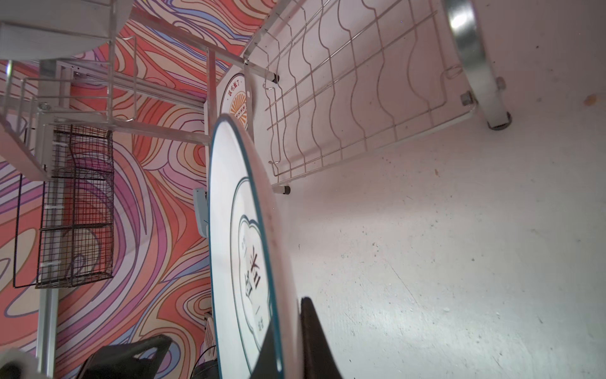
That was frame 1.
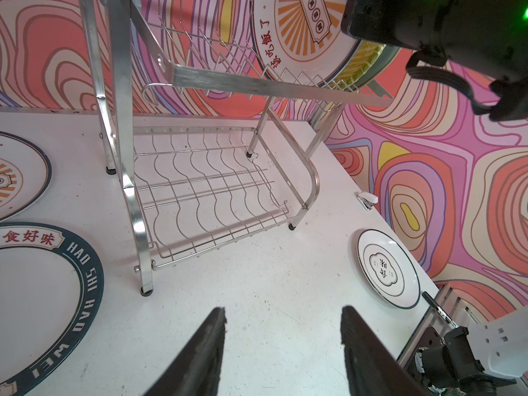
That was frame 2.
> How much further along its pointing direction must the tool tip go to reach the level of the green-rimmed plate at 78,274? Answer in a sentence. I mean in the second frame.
That'd be 16.6 centimetres.
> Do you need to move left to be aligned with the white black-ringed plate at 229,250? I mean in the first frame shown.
yes
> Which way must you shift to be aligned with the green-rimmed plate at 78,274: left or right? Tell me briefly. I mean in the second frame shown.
Left, that's it.
